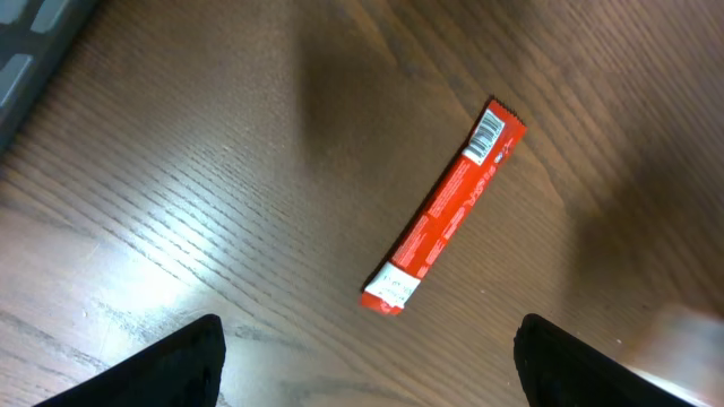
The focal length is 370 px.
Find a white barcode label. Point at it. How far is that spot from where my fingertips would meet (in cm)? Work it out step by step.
Where the fingertips would meet: pixel (361, 333), depth ≈ 9.5 cm
White barcode label: pixel (489, 130), depth ≈ 23.1 cm
Forward = object depth − fingertip depth = 23.1 − 9.5 = 13.6 cm
Right of the fingertips ≈ 7.9 cm
Down from the fingertips ≈ -8.0 cm
Total distance = √(forward² + right² + down²) = √(13.6² + 7.9² + (-8.0)²) = 17.6 cm
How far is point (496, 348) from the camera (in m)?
0.28
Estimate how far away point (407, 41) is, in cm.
21.7
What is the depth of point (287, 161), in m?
0.22
